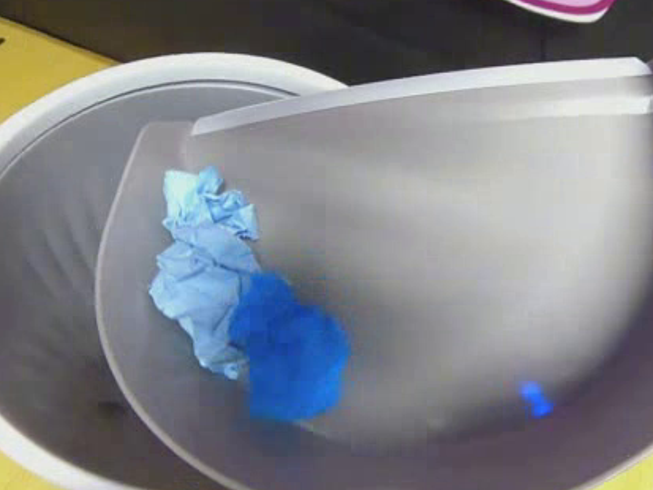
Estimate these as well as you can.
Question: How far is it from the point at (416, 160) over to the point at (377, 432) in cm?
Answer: 10.0

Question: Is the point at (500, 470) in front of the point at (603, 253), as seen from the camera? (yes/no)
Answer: yes

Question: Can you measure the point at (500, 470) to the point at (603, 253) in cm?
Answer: 8.0

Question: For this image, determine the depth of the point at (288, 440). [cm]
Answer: 14.0

